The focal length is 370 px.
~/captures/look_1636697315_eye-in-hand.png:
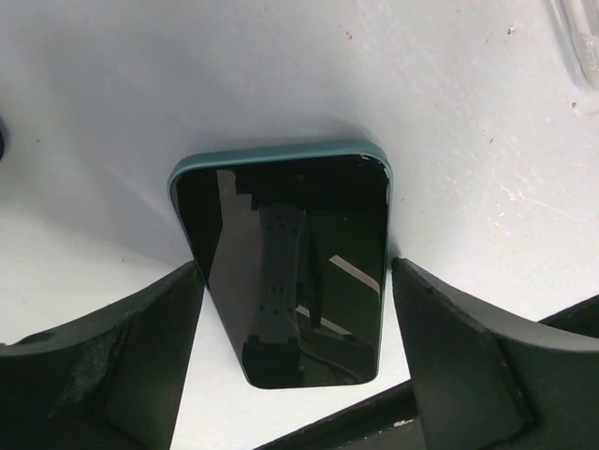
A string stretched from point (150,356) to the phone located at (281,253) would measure 2.2 in.
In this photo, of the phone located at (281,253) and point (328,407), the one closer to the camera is the phone located at (281,253).
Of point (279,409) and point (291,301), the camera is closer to point (291,301).
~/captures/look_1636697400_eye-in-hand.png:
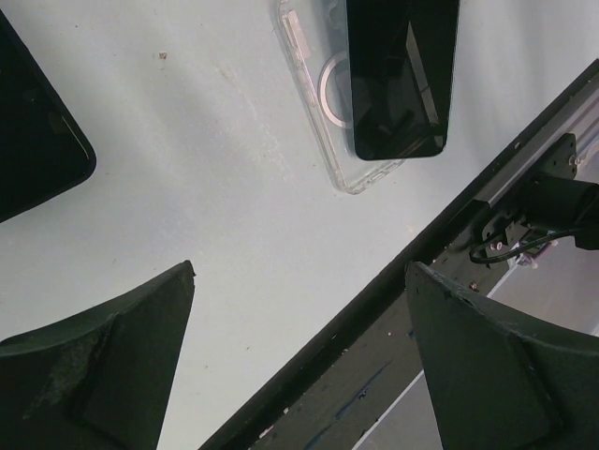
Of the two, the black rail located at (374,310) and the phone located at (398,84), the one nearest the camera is the phone.
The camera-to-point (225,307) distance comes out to 10.7 in.
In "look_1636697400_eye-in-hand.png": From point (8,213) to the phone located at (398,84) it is 10.2 in.
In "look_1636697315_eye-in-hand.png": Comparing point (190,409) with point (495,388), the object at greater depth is point (190,409).
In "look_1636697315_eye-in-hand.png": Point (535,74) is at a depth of 4.1 in.
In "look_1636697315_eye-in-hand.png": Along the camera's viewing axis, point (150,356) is 3.9 in out.
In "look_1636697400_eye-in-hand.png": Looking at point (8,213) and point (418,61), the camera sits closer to point (8,213).
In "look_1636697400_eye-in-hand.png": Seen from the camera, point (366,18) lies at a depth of 10.1 in.
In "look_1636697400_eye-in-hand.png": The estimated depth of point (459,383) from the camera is 3.9 in.
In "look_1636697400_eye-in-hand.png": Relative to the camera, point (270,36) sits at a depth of 9.3 in.
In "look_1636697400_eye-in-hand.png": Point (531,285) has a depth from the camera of 20.8 in.
